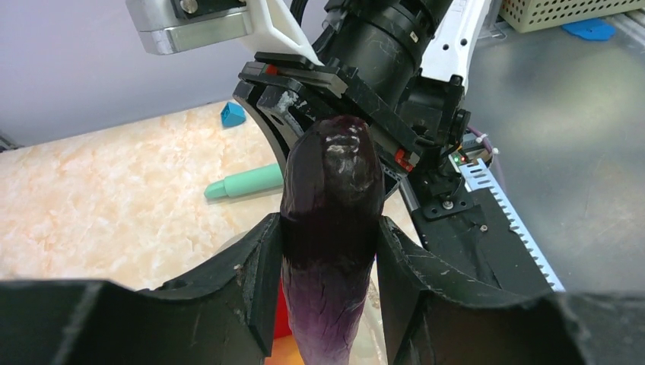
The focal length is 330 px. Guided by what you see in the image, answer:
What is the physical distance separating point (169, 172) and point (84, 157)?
183mm

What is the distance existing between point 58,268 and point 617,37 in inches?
39.91

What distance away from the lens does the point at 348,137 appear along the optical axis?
0.12 m

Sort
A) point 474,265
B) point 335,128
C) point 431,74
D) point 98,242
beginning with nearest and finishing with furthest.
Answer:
1. point 335,128
2. point 431,74
3. point 474,265
4. point 98,242

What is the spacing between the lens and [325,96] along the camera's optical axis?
0.15 metres

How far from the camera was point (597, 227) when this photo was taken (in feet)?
1.34

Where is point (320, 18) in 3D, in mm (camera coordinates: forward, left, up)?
(597, 13, 299)

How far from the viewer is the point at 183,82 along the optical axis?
63.7 centimetres

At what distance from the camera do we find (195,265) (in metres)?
0.44

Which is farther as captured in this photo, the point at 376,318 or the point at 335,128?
the point at 376,318

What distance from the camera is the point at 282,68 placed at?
162 mm

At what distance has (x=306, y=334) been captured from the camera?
0.16m

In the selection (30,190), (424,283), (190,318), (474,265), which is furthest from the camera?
(30,190)

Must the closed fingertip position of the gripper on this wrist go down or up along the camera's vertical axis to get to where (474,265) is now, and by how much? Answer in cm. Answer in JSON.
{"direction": "down", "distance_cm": 8.2}

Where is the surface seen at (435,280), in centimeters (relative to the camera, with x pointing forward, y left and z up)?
(7.7, -2.5, -2.3)

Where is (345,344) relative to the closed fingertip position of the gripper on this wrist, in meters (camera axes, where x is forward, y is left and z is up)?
(0.012, -0.009, -0.060)

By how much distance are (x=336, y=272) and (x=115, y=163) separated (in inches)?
22.71

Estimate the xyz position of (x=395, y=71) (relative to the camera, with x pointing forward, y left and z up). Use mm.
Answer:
(177, -37, 60)

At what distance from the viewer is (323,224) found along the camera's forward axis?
123 mm

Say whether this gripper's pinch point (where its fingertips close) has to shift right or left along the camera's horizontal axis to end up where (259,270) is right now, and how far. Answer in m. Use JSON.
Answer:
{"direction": "left", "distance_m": 0.020}

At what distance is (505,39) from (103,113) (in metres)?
0.81

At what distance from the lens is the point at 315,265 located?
0.13 m

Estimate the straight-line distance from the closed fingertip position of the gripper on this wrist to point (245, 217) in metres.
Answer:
0.35

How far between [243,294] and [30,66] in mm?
716

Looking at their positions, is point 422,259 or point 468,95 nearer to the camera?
point 422,259

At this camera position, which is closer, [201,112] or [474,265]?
[474,265]

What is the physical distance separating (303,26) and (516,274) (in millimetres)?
528
